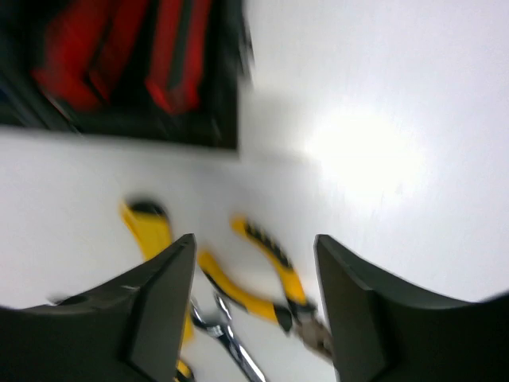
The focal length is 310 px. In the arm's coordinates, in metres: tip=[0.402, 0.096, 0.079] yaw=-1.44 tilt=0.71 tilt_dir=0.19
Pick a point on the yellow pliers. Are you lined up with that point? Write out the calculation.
Yellow pliers: at (296, 316)
Where the gripper would land if lowered straight down: (260, 207)
Gap right in the picture: about 0.027 m
Gap up in the picture: about -0.083 m
Picture right, in the arm's axes = (cos(yaw), sin(yaw)) = (cos(-1.44), sin(-1.44)) = (0.130, -0.991)
Picture up, in the arm's axes = (-sin(yaw), cos(yaw)) = (0.991, 0.130)
Move = gap right * picture right + gap up * picture up = 0.027 * (0.130, -0.991) + (-0.083) * (0.991, 0.130) = (-0.079, -0.038) m
Target = tip + move = (0.402, 0.096) + (-0.079, -0.038) = (0.323, 0.058) m
Distance to move = sqrt((-0.079)^2 + (-0.038)^2) = 0.088 m
Lined up (within 0.02 m)? 0.088 >= 0.02, so no
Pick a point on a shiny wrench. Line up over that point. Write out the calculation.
Shiny wrench: at (219, 329)
Where the gripper would land if lowered straight down: (260, 207)
Gap right in the picture: about -0.035 m
Gap up in the picture: about -0.102 m
Picture right, in the arm's axes = (cos(yaw), sin(yaw)) = (cos(-1.44), sin(-1.44)) = (0.130, -0.991)
Picture up, in the arm's axes = (-sin(yaw), cos(yaw)) = (0.991, 0.130)
Move = gap right * picture right + gap up * picture up = -0.035 * (0.130, -0.991) + (-0.102) * (0.991, 0.130) = (-0.106, 0.021) m
Target = tip + move = (0.402, 0.096) + (-0.106, 0.021) = (0.296, 0.117) m
Distance to move = sqrt((-0.106)^2 + 0.021^2) = 0.108 m
Already lined up (within 0.02 m)? 0.108 >= 0.02, so no
